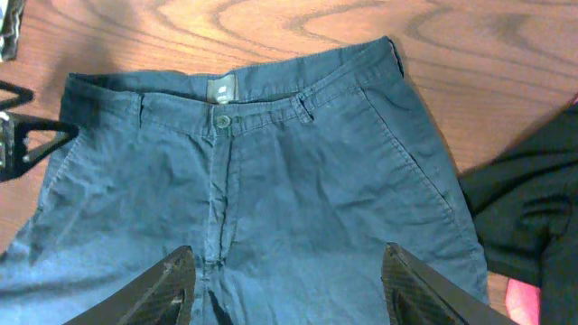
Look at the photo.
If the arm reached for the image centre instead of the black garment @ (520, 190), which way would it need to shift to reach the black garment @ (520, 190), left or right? right
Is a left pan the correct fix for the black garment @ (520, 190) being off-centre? no
